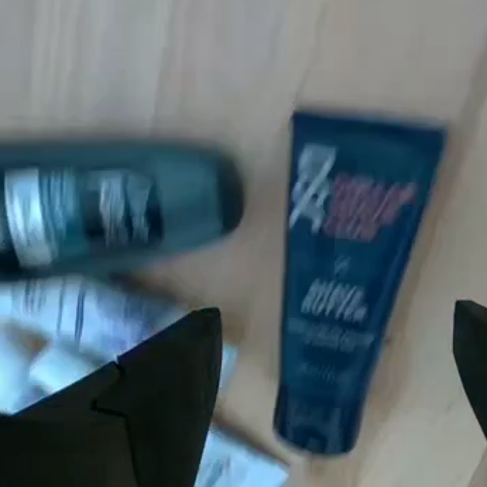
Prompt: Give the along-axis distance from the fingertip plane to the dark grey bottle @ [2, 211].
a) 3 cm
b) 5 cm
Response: a)

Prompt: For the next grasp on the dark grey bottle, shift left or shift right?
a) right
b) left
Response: b)

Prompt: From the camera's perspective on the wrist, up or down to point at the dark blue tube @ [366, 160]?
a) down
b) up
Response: b)

